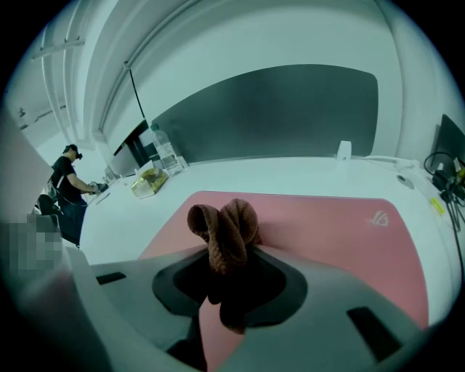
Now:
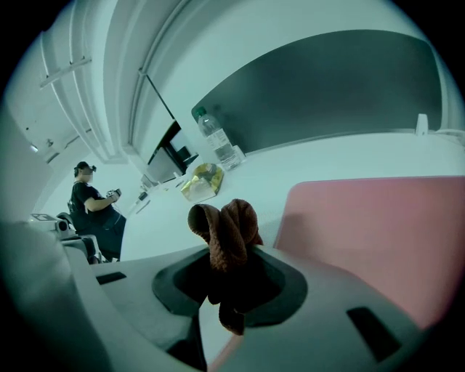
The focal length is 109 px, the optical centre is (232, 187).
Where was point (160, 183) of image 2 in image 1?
[122, 177]
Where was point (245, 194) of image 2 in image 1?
[170, 195]
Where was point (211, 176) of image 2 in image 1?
[155, 178]
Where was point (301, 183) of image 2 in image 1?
[200, 192]
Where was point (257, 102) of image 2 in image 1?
[195, 127]
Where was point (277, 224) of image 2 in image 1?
[173, 215]
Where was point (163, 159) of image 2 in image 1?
[126, 154]
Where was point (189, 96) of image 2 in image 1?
[160, 101]
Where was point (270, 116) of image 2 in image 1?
[204, 138]
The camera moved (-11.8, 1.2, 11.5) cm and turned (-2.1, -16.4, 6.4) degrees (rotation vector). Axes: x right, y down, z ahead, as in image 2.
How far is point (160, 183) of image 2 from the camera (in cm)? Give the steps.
Same point in image 1: (122, 177)
Lens distortion: too large to triangulate
Depth ≈ 117.8 cm
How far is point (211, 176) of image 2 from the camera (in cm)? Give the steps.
Same point in image 1: (155, 178)
Lens distortion: too large to triangulate
Depth ≈ 31.5 cm
